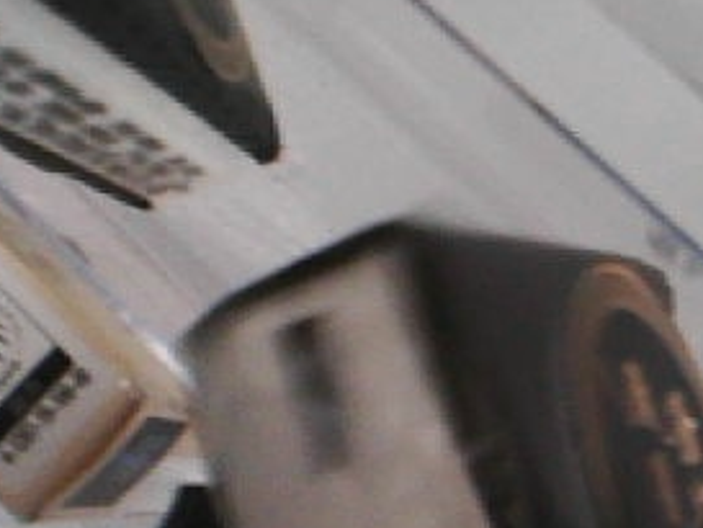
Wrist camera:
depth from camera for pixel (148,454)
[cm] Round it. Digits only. 19
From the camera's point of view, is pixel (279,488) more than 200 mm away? no
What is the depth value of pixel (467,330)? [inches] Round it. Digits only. 3
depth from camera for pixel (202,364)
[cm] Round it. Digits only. 9
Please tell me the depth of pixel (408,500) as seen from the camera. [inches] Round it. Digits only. 3
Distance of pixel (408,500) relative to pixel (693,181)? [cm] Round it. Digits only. 18
